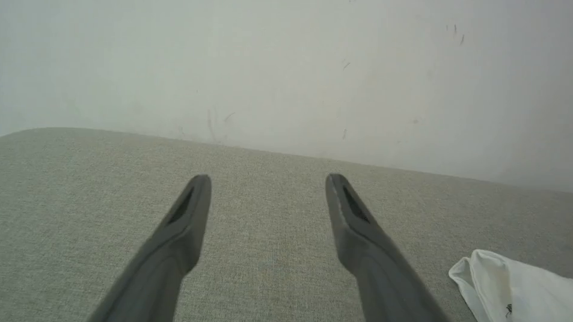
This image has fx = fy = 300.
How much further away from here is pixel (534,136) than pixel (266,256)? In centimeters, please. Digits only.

30.8

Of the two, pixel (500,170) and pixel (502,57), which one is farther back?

pixel (500,170)

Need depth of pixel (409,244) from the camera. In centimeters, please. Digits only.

29.4

